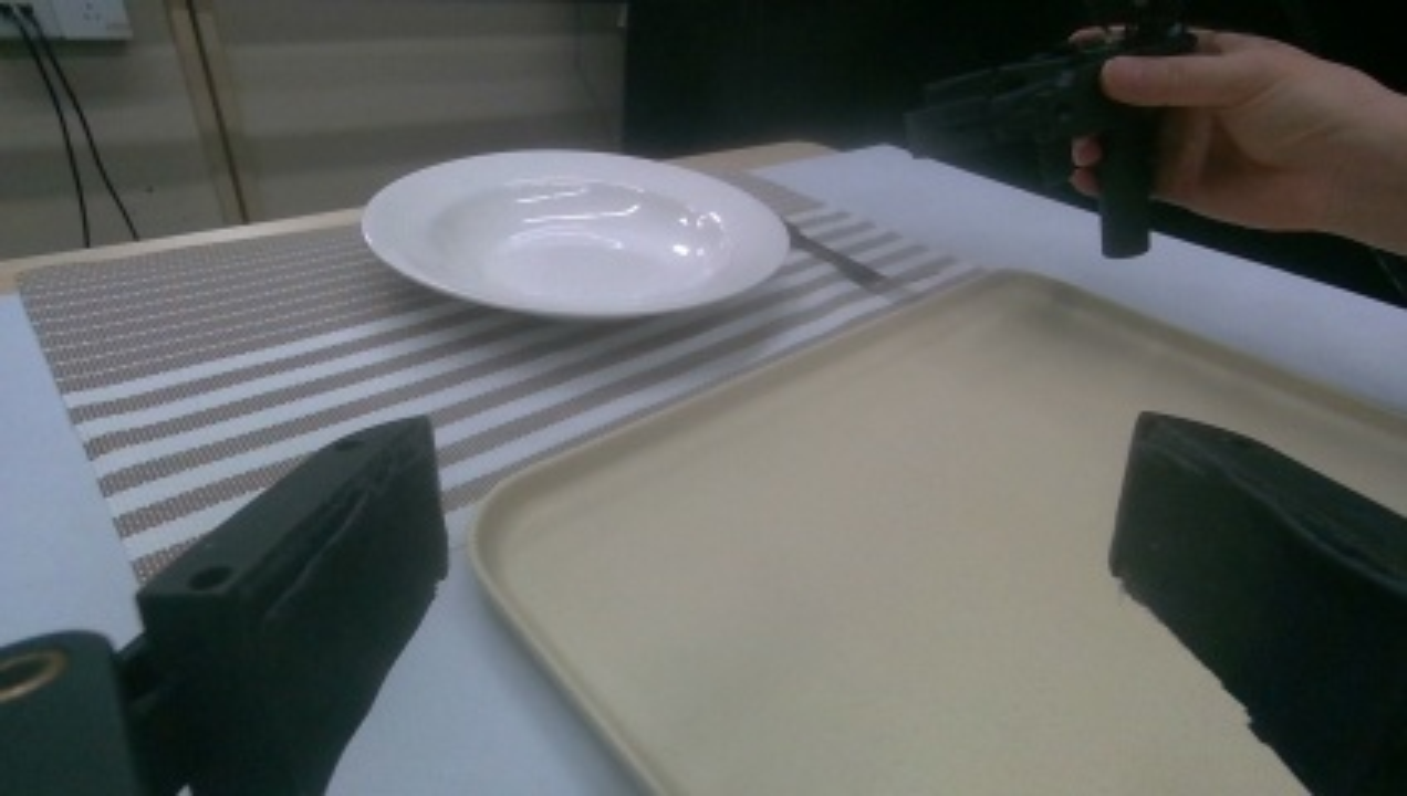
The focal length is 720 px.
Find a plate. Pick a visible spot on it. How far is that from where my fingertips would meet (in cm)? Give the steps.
Where the fingertips would meet: pixel (765, 446), depth ≈ 11.4 cm
Plate: pixel (559, 233), depth ≈ 41.9 cm
Ahead = object depth − fingertip depth = 41.9 − 11.4 = 30.5 cm
Right of the fingertips ≈ -9.4 cm
Down from the fingertips ≈ -10.3 cm
Total distance = √(ahead² + right² + down²) = √(30.5² + (-9.4)² + (-10.3)²) = 33.5 cm
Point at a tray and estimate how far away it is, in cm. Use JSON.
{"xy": [798, 578], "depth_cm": 22.7}
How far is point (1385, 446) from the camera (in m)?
0.33
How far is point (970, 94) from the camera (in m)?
0.41
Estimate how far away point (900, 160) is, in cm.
67.1
